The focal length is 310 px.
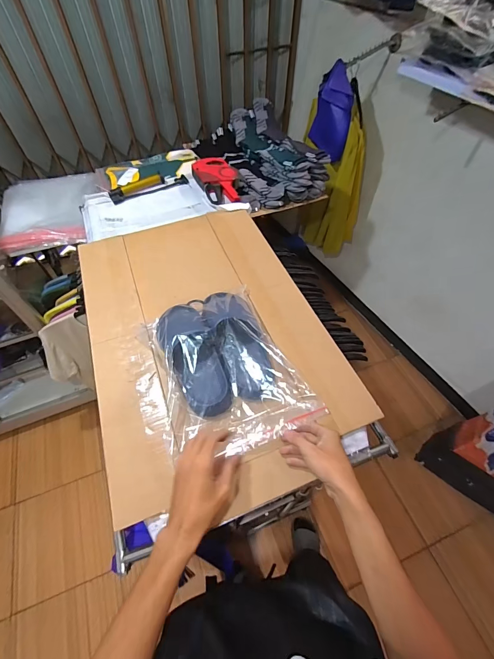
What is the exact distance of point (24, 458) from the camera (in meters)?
1.48

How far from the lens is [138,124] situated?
1.85m

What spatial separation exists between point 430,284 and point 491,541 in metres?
1.12

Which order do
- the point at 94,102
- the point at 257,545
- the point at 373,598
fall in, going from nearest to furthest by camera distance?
1. the point at 373,598
2. the point at 257,545
3. the point at 94,102

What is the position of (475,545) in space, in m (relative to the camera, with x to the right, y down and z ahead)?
(0.919, 0.867, 1.261)

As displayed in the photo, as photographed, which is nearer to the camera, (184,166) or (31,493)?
(184,166)

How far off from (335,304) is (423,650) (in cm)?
166.8

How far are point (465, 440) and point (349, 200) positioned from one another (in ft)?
3.81

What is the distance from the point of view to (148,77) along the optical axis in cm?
171.5

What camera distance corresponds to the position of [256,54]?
1.81 m

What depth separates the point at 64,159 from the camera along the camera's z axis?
1833 mm

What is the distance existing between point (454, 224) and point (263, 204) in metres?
0.89

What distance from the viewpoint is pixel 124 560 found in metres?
0.60

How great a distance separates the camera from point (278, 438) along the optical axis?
56.7 centimetres

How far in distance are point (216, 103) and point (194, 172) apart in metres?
1.23

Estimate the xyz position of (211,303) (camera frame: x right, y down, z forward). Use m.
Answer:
(-0.080, -0.060, 0.716)

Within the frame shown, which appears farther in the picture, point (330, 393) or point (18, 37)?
point (18, 37)

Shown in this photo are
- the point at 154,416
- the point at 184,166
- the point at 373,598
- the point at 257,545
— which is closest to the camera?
the point at 373,598

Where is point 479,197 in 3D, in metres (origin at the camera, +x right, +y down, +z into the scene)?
(0.948, -0.538, 1.280)

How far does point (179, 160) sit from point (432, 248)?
1.23m

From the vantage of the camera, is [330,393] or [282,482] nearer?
[282,482]

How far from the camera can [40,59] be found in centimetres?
152.7

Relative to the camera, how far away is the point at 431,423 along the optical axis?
1556mm
